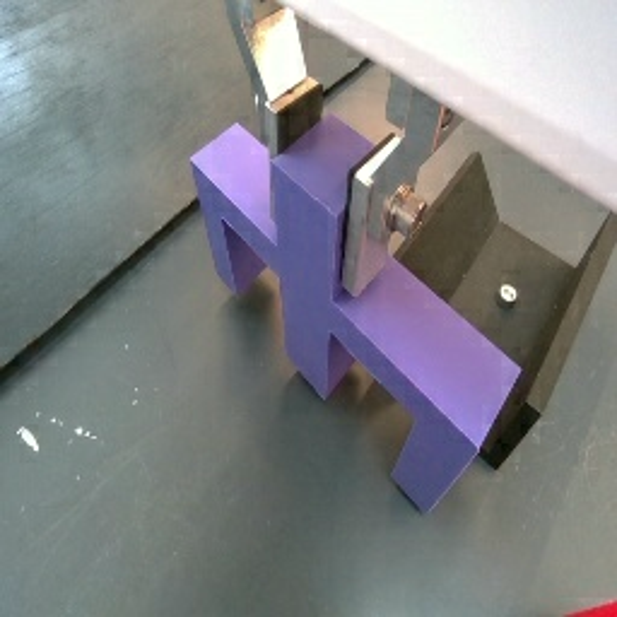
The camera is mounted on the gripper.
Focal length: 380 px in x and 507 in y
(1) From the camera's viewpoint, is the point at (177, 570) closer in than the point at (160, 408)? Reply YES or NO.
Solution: YES
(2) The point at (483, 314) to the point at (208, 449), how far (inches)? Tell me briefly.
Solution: Around 6.6 in, point to point.
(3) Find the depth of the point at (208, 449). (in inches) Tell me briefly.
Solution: Somewhere near 7.8 in.
